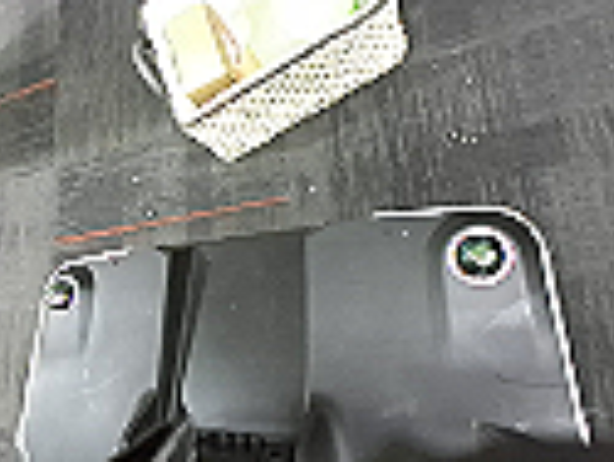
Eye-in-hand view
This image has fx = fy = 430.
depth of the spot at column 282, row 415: 47.9 centimetres
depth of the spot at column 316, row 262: 47.1 centimetres
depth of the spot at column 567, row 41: 70.0 centimetres
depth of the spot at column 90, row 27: 107.2 centimetres
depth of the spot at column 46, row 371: 56.9 centimetres
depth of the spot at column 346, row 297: 45.0 centimetres
